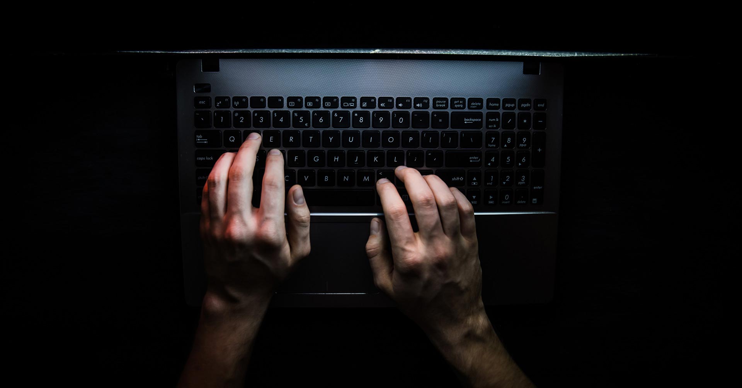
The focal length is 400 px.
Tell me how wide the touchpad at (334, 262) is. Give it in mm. 105 mm.
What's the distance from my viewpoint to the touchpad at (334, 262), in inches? 15.8 in.
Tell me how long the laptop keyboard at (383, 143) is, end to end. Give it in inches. 13.5 in.
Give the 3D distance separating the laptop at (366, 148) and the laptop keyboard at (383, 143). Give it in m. 0.017 m.
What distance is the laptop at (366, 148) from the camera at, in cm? 39.2 cm.
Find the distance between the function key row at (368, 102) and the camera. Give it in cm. 38.8 cm.
